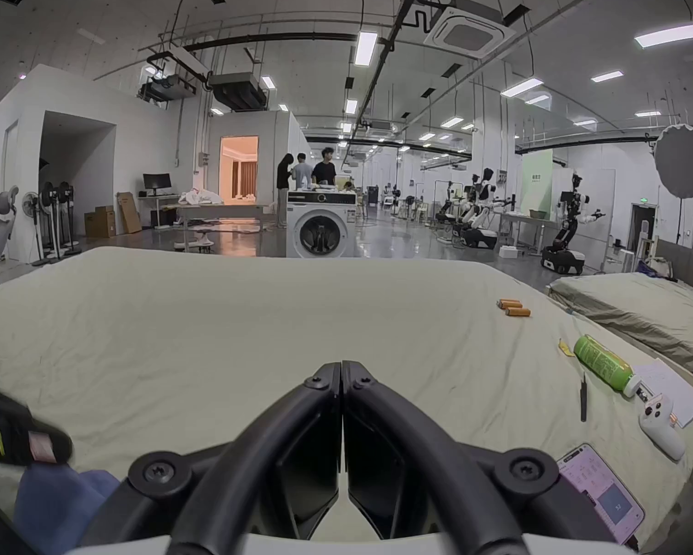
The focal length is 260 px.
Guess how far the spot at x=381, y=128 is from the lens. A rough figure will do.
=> 285 inches
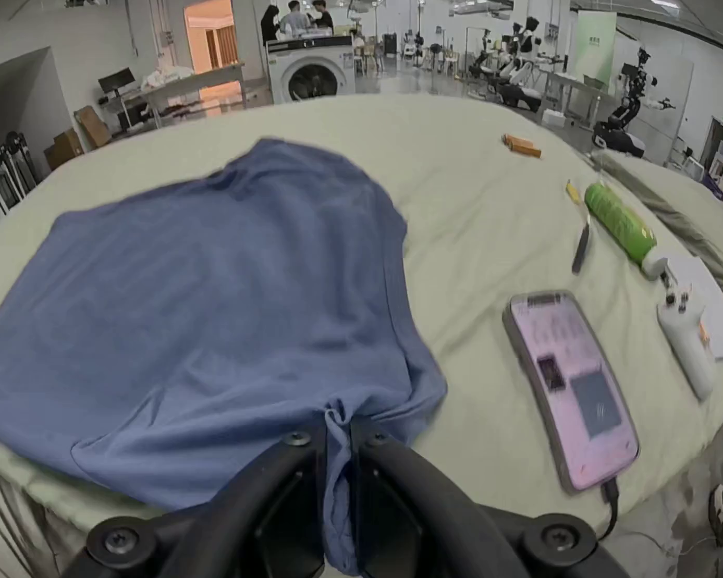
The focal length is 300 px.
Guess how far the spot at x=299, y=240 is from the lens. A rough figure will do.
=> 12 inches
